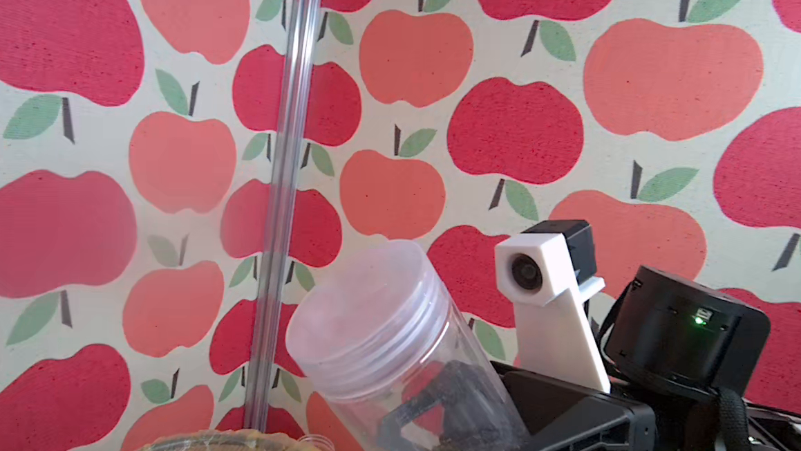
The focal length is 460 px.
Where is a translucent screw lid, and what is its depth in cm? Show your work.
Position in the image: (365, 324)
Edge pixels: (304, 372), (433, 268)
Size in the image = sqrt((433 - 304)^2 + (372 - 268)^2) = 166 px
True size: about 5.6 cm
Distance = focal length * true size / size in the image = 460 * 5.6 / 166 = 15.5 cm
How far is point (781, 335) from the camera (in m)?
0.558
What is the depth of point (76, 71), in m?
0.507
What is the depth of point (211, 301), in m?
0.767
